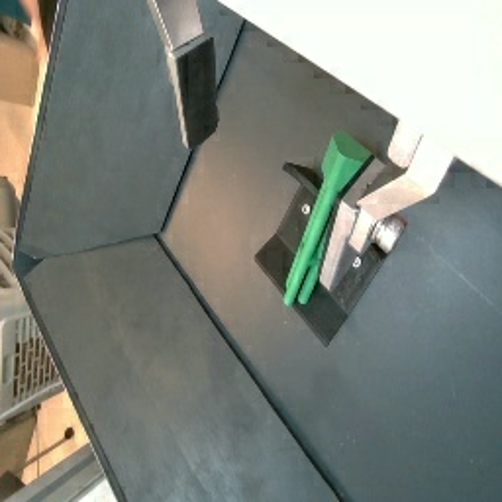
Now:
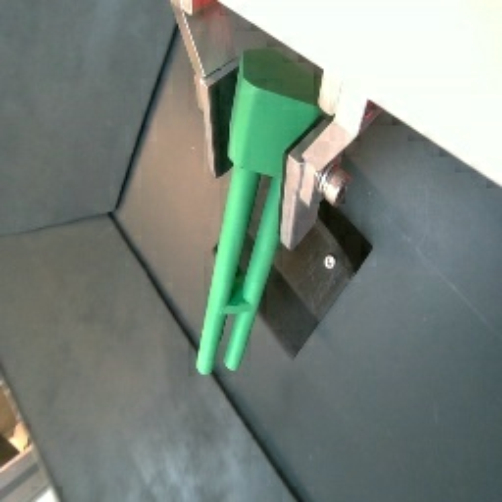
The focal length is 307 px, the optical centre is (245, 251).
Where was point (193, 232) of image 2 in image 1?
[233, 246]
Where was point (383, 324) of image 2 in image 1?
[403, 313]
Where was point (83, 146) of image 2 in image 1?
[138, 175]
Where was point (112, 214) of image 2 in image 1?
[157, 236]
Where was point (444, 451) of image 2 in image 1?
[462, 424]
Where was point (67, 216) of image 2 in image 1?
[119, 237]
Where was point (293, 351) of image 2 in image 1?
[326, 339]
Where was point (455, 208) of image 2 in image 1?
[459, 211]
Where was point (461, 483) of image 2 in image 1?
[480, 452]
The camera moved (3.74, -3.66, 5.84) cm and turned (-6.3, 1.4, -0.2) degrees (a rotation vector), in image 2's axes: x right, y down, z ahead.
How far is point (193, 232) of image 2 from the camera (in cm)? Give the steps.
Match in image 1: (233, 246)
Lens distortion: small
Corrected for the turn = (233, 246) rotated by (6.3, -1.4, 0.2) degrees = (225, 212)
Disparity in x = 225 - 193 = 32 px
Pixels from centre = 225 - 245 = -20 px
Depth = (focal length * move right - pixels from centre * move ahead) / disparity = (307 * 3.74 - (-20) * 5.84) / 32 = (1148.18 - (-116.8)) / 32 = 1264.98 / 32 = 39.5 cm
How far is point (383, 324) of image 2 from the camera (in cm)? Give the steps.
Match in image 1: (403, 313)
Lens distortion: small, but non-square pixels can throw off triangulation
Depth by eye: about 28.6 cm
